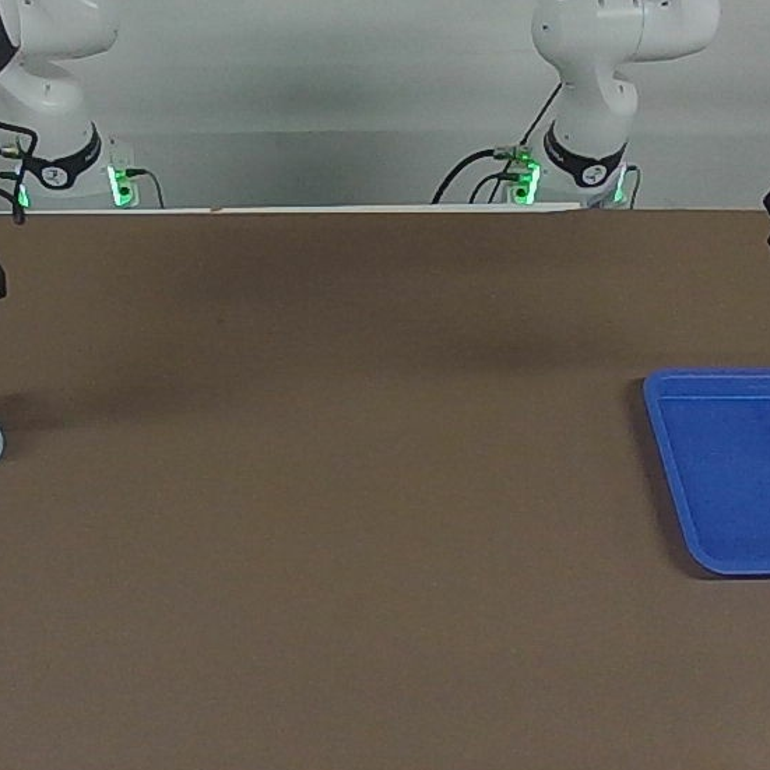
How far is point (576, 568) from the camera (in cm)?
93.9
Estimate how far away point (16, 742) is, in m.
0.824
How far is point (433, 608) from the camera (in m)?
0.909
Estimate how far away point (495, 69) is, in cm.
178.0
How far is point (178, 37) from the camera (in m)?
1.696
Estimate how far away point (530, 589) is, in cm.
92.3
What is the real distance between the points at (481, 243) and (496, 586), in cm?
50.9
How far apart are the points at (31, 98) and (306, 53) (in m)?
0.726
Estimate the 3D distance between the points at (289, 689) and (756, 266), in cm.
85.9
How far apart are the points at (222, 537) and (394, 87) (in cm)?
120.2
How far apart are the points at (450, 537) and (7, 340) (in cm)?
61.2
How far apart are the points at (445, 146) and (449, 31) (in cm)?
29.0
